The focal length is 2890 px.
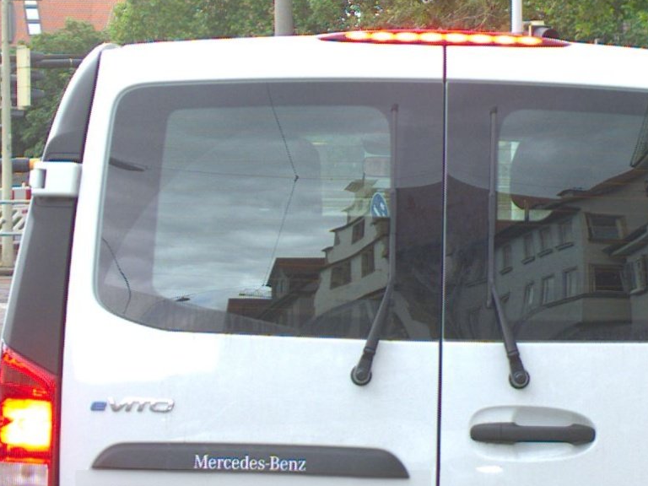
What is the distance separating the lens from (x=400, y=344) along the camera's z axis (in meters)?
5.66

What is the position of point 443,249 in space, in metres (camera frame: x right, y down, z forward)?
(0.23, 0.01, 5.66)

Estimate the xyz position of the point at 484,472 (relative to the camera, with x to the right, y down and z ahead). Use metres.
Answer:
(0.31, 0.44, 5.63)

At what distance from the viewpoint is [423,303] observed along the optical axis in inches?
224

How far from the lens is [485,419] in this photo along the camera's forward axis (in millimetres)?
5679

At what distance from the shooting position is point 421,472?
223 inches

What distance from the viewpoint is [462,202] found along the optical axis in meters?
5.73

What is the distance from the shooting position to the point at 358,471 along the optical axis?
18.6 feet

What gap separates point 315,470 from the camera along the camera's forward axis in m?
5.66

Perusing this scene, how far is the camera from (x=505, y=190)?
567 centimetres

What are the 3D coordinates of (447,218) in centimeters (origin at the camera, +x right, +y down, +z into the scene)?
(25, -5, 572)

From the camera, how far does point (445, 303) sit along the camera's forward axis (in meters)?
5.69
